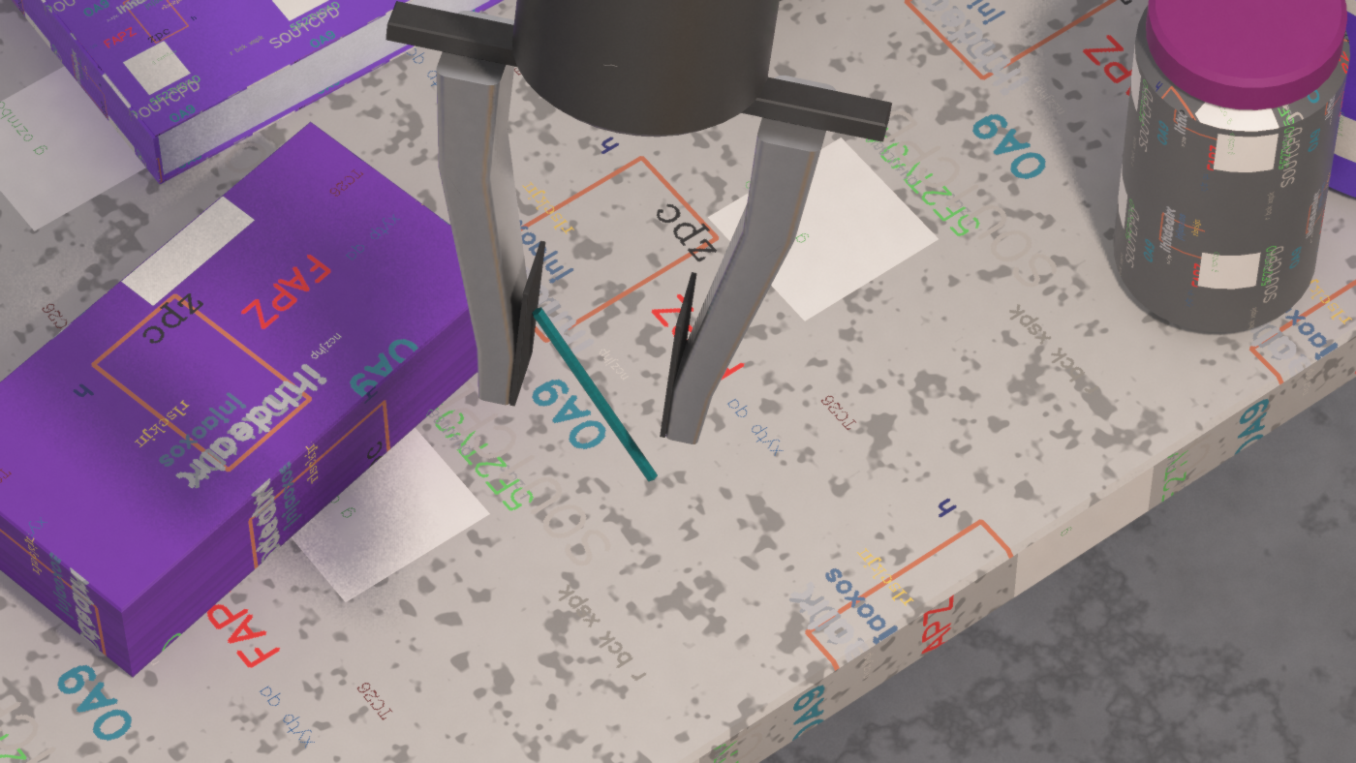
Operator: How far away does the jar at pixel (1228, 156) sit from the point where this was shot? A rough figure will do. Reply in plain English.
Robot: I'd estimate 1.6 m.
Operator: distance camera the box at pixel (226, 395)
A rough figure will do. Reply in plain English.
Robot: Maybe 1.6 m.
Operator: Need to know the nearer one: the spot at (1303, 257) or the spot at (1162, 552). Reply in plain English.
Robot: Pretty sure it's the spot at (1303, 257).
Operator: What's the straight distance from the jar at pixel (1228, 156) over to the box at pixel (226, 395)? A rough figure will do. Reply in plain English.
Robot: Best guess: 0.3 m.
Operator: Which object has the greater depth, the spot at (964, 747) or the spot at (781, 460)? Reply in plain English.
Robot: The spot at (964, 747) lies farther out.
Operator: Depth reading at the spot at (1194, 161)? A rough figure will do. Reply in plain English.
Robot: 1.6 m from the camera.
Operator: I'd like the distance from the camera to the spot at (107, 266). A rough figure will do. Reply in plain English.
Robot: The camera is 1.7 m from the spot at (107, 266).
Operator: Let me know the depth of the spot at (226, 100). A rough figure will do. Reply in plain English.
Robot: Roughly 1.7 m.
